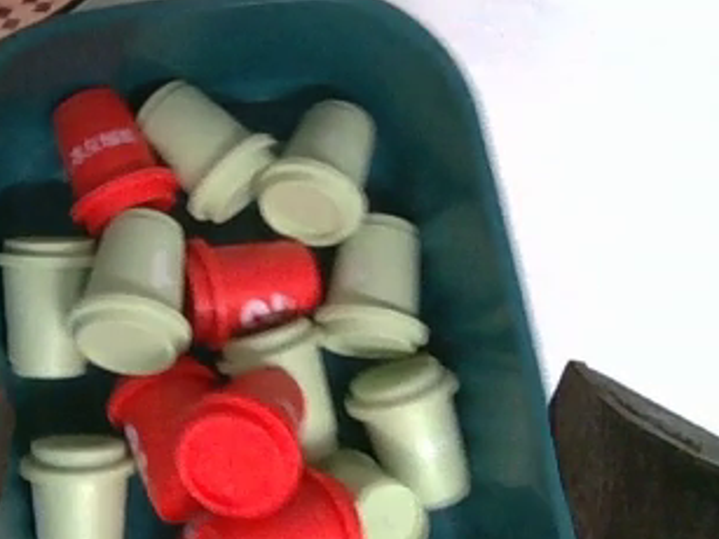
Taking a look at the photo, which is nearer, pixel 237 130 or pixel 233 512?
pixel 233 512

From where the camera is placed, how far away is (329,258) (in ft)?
1.06

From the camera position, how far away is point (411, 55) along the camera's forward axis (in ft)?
0.95

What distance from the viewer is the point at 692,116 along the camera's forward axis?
37.7 centimetres

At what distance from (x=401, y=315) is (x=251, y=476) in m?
0.08

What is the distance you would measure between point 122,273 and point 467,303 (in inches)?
4.43

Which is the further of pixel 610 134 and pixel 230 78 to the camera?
pixel 610 134

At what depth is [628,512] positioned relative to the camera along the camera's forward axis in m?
0.12

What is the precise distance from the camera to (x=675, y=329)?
36.4 centimetres

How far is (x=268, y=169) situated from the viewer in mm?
297

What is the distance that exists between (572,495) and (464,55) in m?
0.25

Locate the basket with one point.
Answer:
(282, 43)

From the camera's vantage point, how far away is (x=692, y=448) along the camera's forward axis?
4.28 inches

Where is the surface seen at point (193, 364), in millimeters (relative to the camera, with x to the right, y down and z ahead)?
(-53, 30, 288)

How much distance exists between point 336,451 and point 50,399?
0.10 metres

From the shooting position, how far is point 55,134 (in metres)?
0.30

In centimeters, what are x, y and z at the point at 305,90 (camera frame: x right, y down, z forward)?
(-2.0, -6.4, 33.0)

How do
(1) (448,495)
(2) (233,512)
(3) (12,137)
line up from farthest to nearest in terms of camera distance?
(1) (448,495), (3) (12,137), (2) (233,512)
